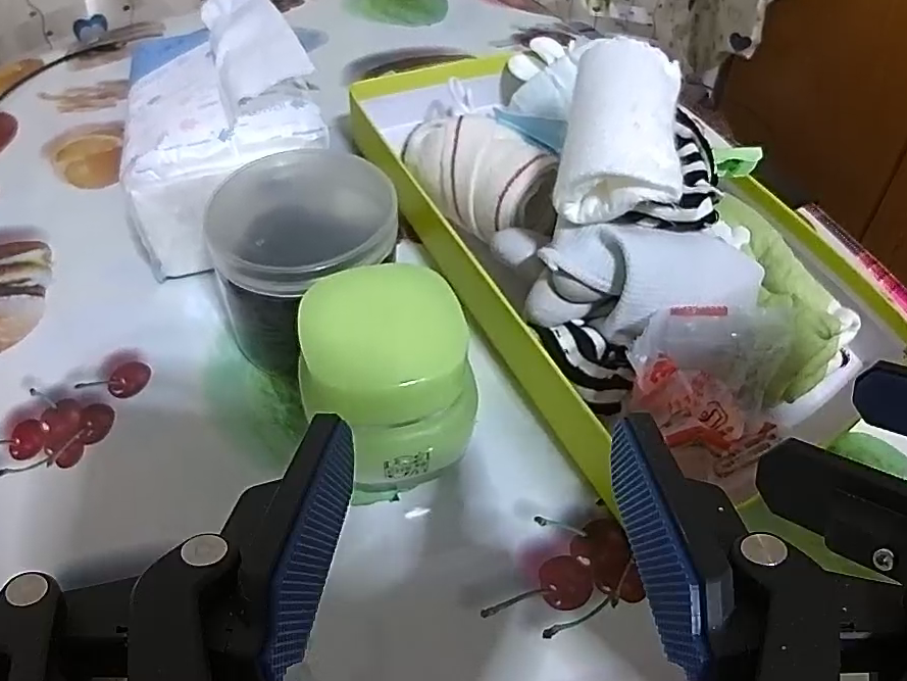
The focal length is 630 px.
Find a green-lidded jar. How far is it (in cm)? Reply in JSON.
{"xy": [385, 363], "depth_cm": 16.5}
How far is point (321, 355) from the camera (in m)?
0.17
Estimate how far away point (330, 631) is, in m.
0.16
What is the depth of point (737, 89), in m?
1.07
